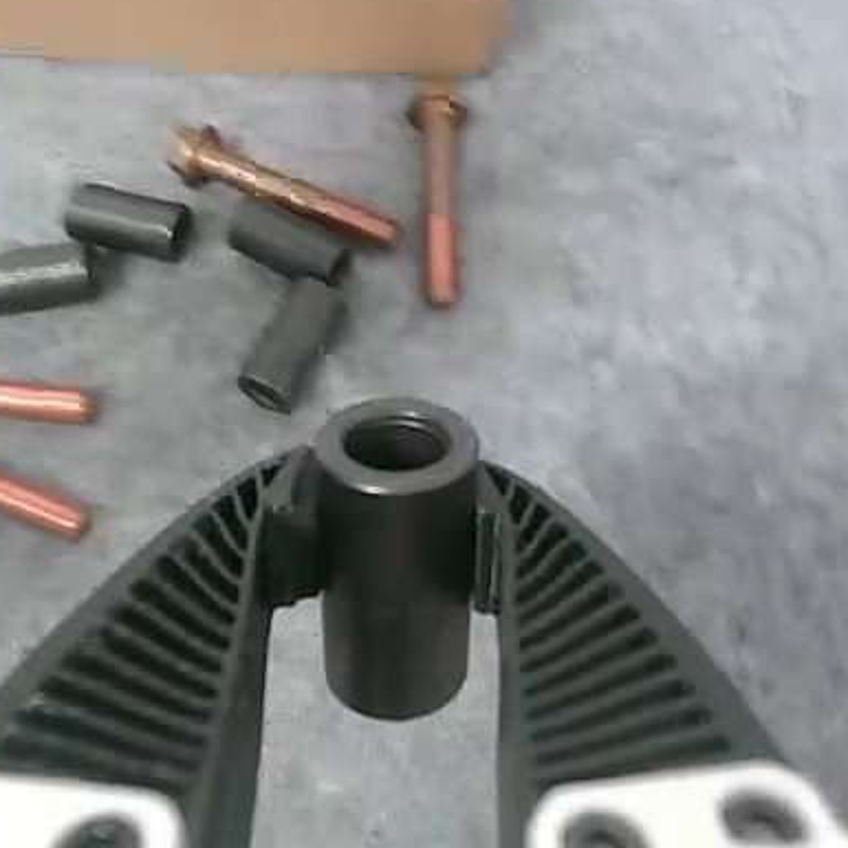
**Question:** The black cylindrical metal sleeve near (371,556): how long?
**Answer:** 1.7 inches

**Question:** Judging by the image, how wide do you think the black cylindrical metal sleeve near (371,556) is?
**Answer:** 0.7 inches

